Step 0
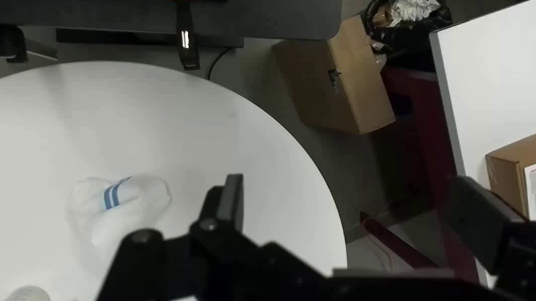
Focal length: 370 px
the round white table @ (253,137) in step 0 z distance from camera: 69.4cm
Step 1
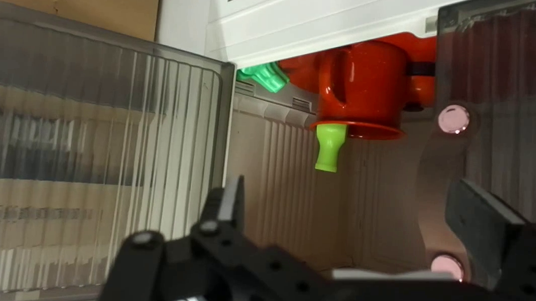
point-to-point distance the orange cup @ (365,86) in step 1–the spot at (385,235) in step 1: 25.6cm
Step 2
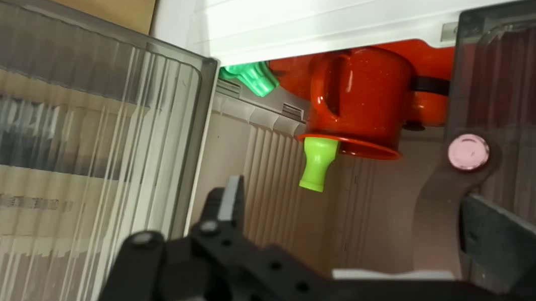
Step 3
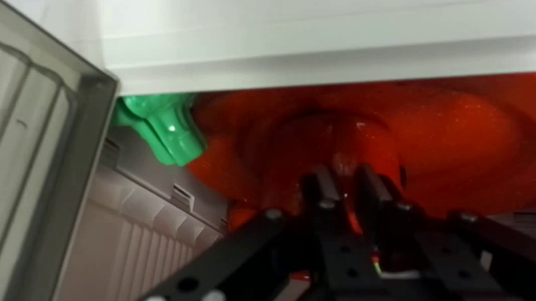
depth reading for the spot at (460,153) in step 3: 22.0cm
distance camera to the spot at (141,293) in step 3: 23.3cm
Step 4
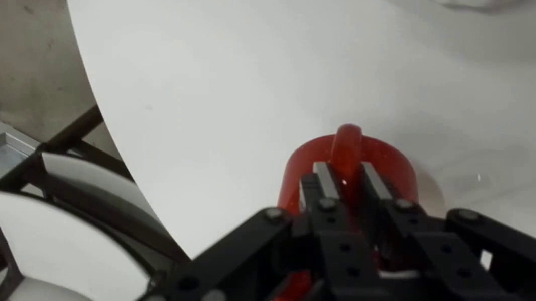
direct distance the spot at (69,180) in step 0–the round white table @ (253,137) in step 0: 32.8cm
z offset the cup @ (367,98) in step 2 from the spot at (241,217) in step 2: 16.0cm
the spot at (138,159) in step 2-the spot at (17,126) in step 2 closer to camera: the spot at (17,126) in step 2
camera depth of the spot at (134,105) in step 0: 64.2cm
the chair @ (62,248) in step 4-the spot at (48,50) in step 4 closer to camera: the chair @ (62,248) in step 4
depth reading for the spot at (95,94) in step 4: 38.4cm
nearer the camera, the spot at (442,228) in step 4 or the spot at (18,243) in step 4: the spot at (442,228) in step 4
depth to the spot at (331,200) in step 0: 74.2cm
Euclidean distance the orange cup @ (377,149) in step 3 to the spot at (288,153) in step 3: 4.7cm
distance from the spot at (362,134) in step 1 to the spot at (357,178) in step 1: 17.1cm
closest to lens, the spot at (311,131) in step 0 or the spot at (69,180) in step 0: the spot at (69,180) in step 0
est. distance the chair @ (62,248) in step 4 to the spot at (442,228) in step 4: 94.4cm
